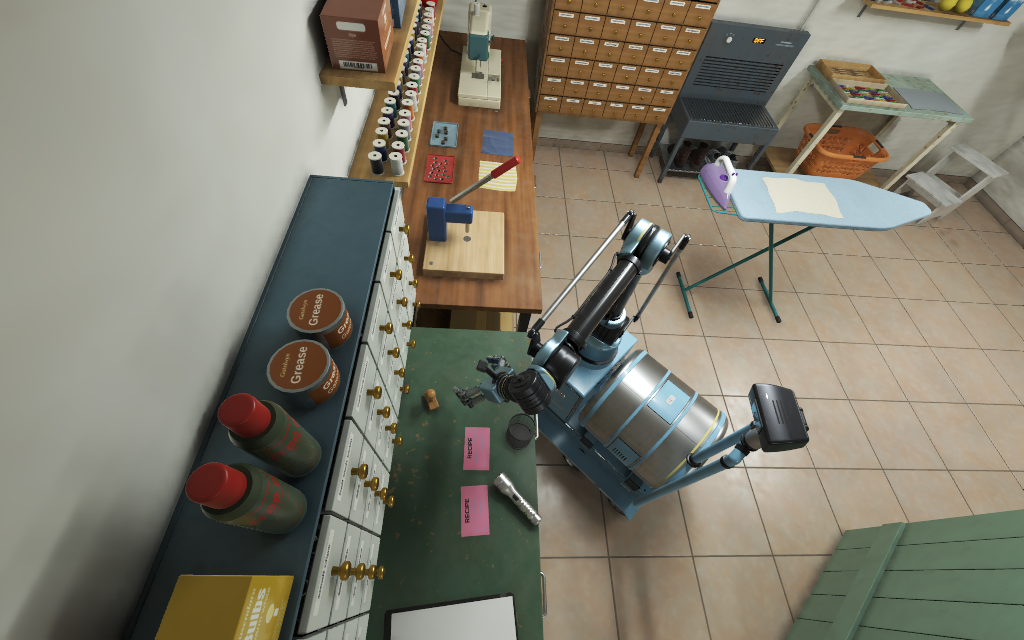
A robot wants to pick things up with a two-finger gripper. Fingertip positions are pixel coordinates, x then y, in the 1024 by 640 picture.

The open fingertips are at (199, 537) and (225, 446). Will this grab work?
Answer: Yes

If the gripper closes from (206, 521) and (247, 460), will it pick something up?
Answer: Yes

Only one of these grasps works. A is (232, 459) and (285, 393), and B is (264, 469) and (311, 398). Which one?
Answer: A

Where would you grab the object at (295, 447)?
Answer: [[217, 437], [283, 402]]

